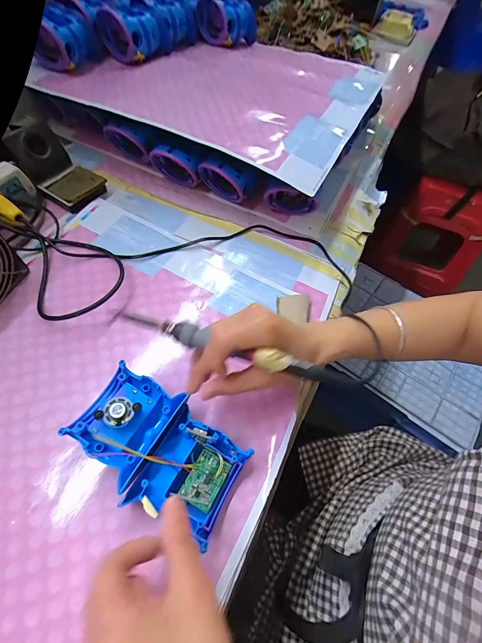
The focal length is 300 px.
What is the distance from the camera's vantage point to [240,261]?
0.414 meters

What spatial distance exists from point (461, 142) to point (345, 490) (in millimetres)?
947

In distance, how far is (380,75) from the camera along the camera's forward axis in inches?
22.58

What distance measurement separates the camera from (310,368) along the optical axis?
226 millimetres

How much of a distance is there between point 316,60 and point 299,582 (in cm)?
85.8

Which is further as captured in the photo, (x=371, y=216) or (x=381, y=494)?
(x=371, y=216)

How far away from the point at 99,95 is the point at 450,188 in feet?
3.239

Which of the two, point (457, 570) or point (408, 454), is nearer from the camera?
point (457, 570)

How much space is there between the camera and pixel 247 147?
0.400 metres

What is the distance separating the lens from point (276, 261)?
1.375 ft

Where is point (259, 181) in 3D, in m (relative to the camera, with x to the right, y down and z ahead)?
(0.027, -0.198, 0.425)

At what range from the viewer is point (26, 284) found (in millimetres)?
379

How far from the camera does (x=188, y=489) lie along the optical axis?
259mm

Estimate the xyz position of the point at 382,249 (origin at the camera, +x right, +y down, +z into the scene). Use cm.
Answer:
(70.2, -35.7, 148.5)

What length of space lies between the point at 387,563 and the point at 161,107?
0.615 metres

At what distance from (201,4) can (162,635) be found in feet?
2.764

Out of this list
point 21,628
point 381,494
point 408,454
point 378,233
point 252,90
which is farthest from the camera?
point 378,233

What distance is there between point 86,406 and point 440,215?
1154 millimetres

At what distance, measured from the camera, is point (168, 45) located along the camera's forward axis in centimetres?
52.0

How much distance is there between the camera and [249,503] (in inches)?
10.75

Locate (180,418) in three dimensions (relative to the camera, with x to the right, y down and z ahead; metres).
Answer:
(-0.059, 0.095, 0.295)

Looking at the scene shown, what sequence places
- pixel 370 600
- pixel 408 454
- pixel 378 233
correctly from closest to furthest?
pixel 370 600, pixel 408 454, pixel 378 233

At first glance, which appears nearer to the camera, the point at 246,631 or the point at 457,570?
the point at 457,570
